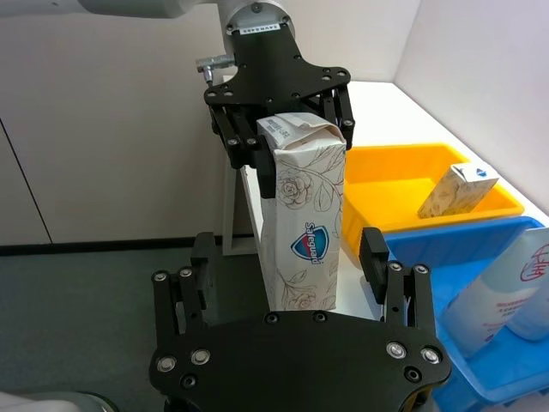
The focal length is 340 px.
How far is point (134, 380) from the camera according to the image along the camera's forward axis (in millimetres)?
879

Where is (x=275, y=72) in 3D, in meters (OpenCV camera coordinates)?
(0.000, -0.090, 0.231)

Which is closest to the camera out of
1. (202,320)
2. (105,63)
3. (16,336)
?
(202,320)

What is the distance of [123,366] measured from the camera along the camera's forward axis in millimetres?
905

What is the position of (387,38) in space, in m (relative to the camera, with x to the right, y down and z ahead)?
(0.304, -0.453, 0.915)

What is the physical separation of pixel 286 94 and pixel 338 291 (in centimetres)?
27.5

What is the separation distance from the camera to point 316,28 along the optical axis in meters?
0.87

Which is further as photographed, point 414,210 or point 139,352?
point 139,352

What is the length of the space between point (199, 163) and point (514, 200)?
81.3 centimetres

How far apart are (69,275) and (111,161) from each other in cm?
44.3

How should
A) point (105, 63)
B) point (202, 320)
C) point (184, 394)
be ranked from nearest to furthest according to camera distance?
1. point (184, 394)
2. point (202, 320)
3. point (105, 63)

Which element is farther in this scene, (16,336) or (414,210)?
(16,336)

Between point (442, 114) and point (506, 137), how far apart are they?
0.21 metres

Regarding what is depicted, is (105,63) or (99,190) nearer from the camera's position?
(105,63)

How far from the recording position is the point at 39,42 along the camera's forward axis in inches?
30.00

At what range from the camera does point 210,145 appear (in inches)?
39.45

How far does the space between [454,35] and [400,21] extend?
0.18m

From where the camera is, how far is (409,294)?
14.8 centimetres

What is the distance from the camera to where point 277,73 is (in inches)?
9.05

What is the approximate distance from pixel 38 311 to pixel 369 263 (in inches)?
46.91

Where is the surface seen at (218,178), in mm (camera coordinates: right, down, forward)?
(-185, -82, 1083)

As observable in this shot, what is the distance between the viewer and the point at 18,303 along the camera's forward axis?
103.8 cm

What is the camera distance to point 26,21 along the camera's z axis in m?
0.73
